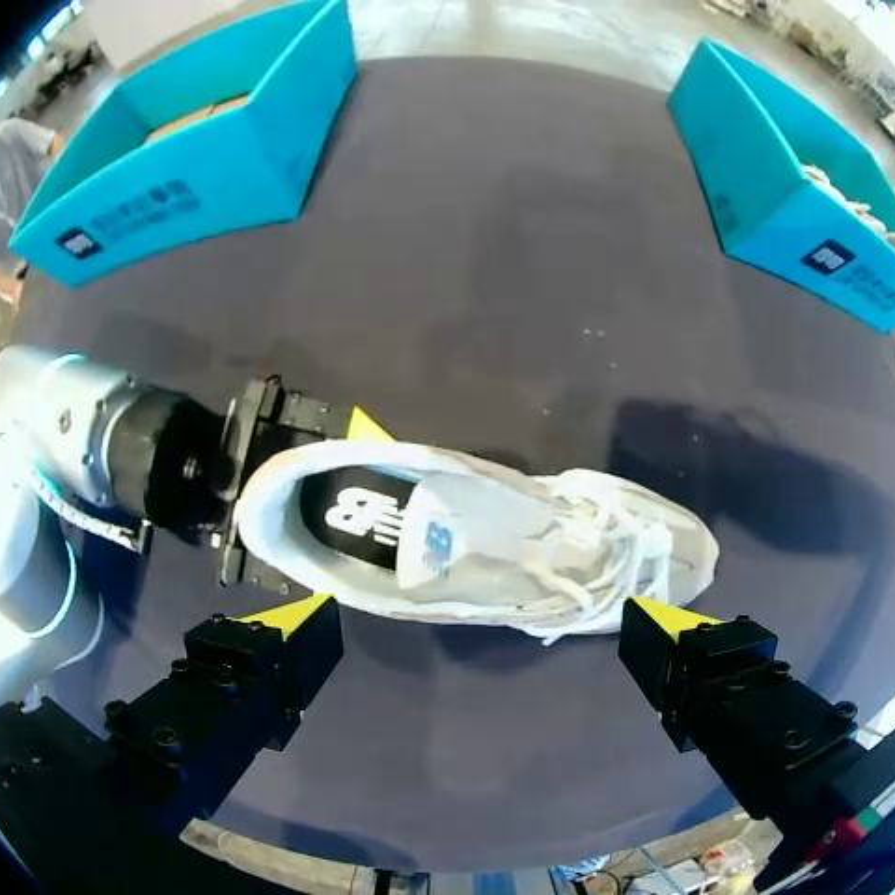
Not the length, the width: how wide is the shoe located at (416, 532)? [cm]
~7.5 centimeters
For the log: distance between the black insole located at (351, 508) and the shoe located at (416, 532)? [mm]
~62 millimeters
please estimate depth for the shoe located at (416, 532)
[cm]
~17.8 centimeters
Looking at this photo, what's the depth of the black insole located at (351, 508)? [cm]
~22.0 centimeters
